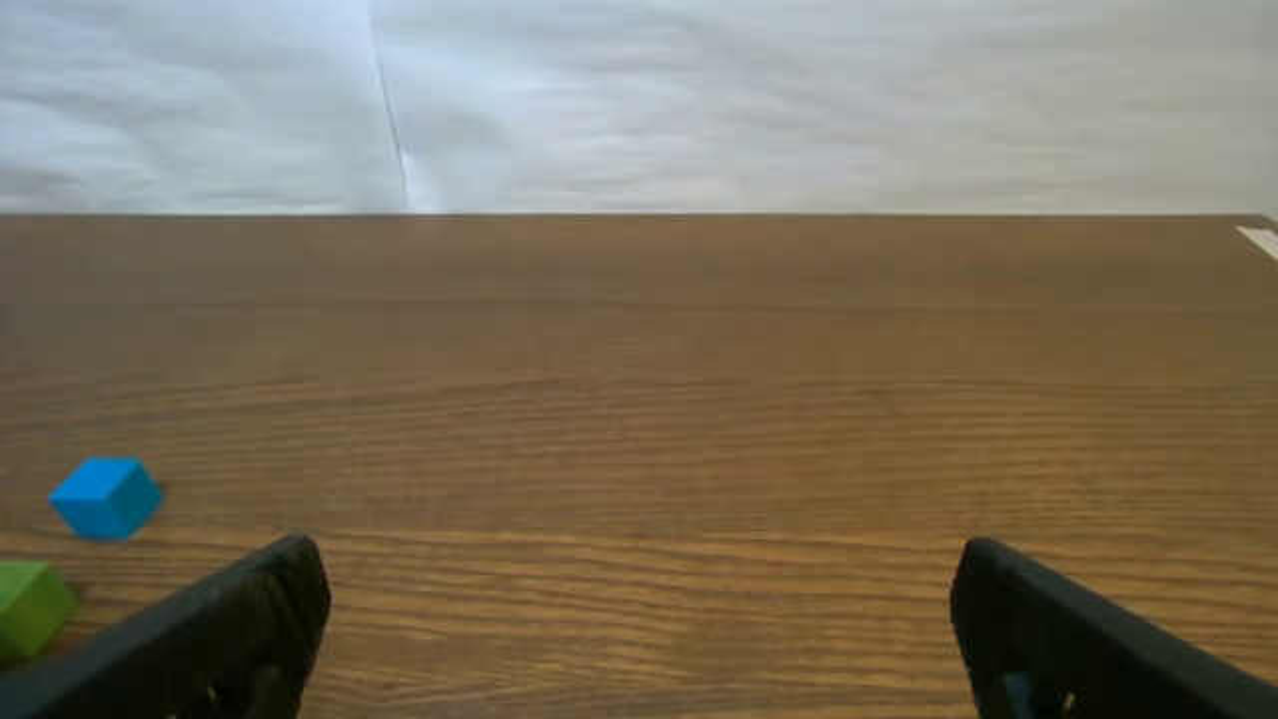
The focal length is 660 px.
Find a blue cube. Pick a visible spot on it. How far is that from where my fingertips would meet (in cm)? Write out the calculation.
Where the fingertips would meet: at (637, 567), depth ≈ 9.9 cm
Blue cube: at (106, 496), depth ≈ 29.5 cm
Forward = object depth - fingertip depth = 29.5 - 9.9 = 19.6 cm
Right of the fingertips ≈ -24.1 cm
Down from the fingertips ≈ 2.8 cm
Distance = sqrt(forward^2 + right^2 + down^2) = sqrt(19.6^2 + (-24.1)^2 + 2.8^2) = 31.2 cm
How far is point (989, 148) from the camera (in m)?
0.563
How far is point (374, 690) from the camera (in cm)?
24.5
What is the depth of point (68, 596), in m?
0.270
